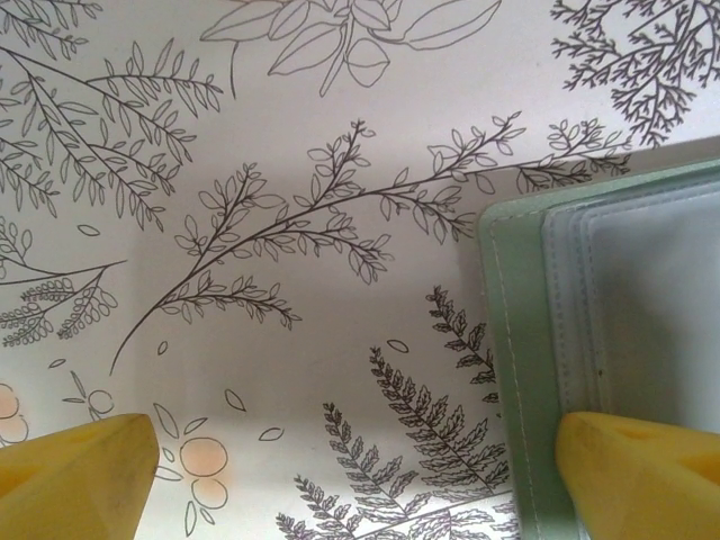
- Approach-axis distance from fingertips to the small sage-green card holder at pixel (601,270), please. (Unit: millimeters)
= 9
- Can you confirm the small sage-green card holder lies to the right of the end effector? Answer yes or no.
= yes
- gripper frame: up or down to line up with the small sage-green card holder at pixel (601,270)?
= up
